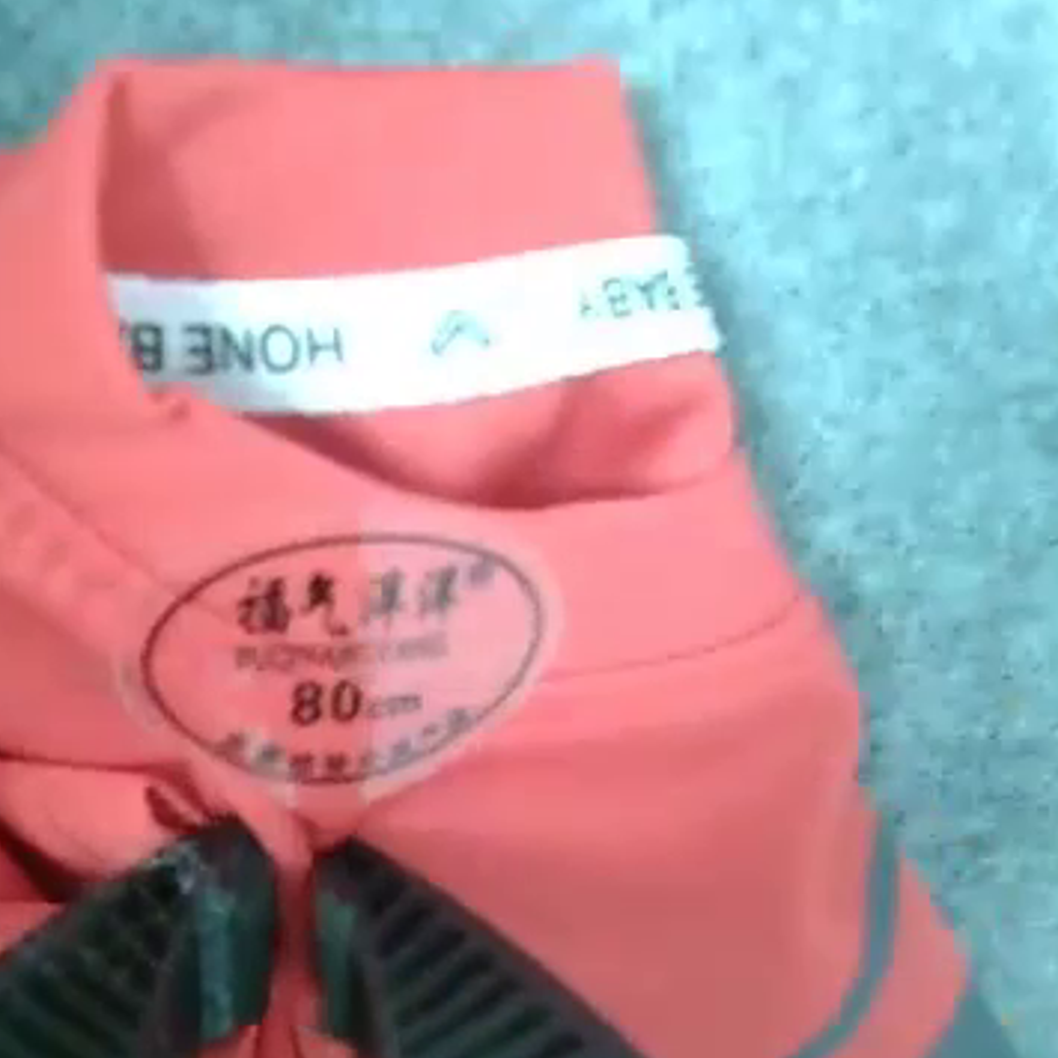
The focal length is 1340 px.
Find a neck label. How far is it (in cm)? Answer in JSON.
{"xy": [412, 323], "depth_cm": 11.8}
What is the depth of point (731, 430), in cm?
12.5
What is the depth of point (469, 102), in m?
0.117
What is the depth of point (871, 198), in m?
0.129
